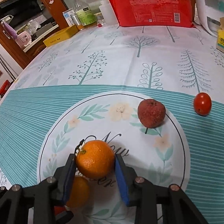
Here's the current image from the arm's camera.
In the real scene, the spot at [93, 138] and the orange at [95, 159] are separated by 5.1 centimetres, point to point.
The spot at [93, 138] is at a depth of 14.6 centimetres.
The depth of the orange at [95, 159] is 9.7 centimetres.
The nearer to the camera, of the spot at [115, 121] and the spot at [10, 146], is the spot at [115, 121].
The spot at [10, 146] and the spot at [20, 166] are 7.1 centimetres apart.
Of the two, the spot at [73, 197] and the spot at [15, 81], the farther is the spot at [15, 81].
